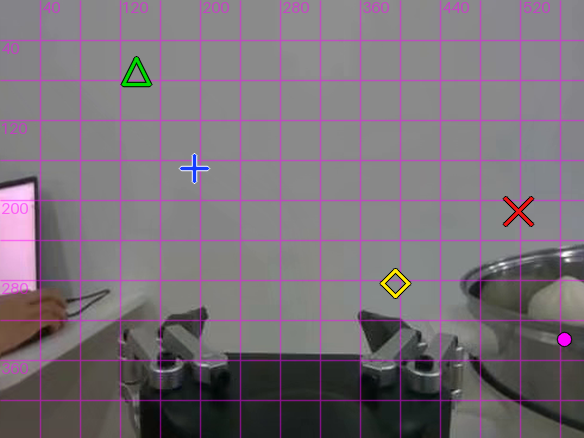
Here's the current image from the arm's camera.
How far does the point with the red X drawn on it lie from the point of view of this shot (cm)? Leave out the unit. 63.1
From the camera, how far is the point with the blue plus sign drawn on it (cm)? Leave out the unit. 68.1
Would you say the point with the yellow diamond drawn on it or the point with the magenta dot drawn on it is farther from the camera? point with the yellow diamond drawn on it
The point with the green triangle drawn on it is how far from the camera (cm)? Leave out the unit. 67.3
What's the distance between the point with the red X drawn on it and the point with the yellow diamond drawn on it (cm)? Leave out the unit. 22.0
